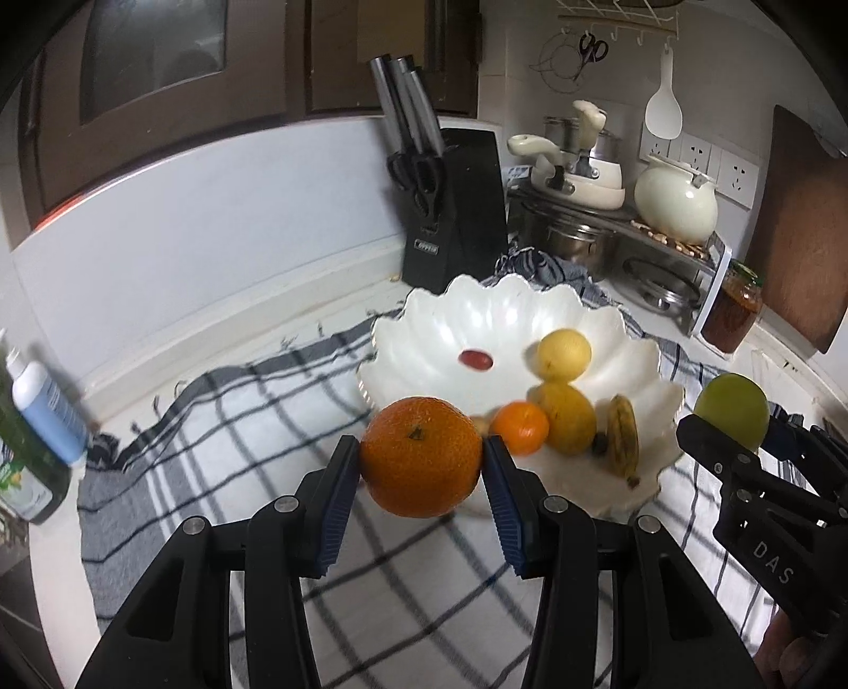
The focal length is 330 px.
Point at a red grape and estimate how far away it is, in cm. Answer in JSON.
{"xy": [476, 358], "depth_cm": 32.7}
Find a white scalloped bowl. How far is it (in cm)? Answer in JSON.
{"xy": [424, 350], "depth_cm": 32.6}
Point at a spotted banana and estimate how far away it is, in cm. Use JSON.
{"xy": [623, 438], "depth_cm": 21.9}
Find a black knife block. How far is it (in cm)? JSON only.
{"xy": [453, 207], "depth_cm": 36.7}
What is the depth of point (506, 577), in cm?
18.5
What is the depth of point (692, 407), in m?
0.293
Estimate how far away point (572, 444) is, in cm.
23.5
